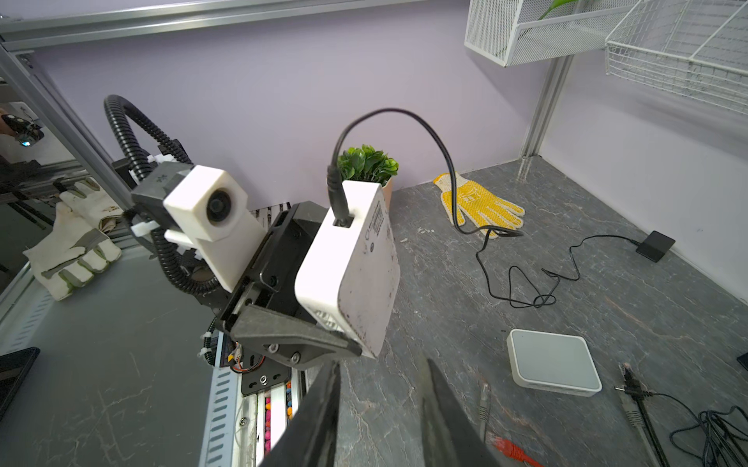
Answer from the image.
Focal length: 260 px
[request] Which of the plant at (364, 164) or the red plug could a straight wire from the camera reach only using the longer length?
[reply] the plant
[request] Does the red plug fail to be farther from the camera than the plant?
[reply] yes
[request] Which of the plant or the red plug would come nearer the other if slid leftward in the camera's view?
[reply] the red plug
[request] Viewed in portrait after an anticlockwise quarter-turn, does the red plug lie toward the top or bottom?
[reply] top
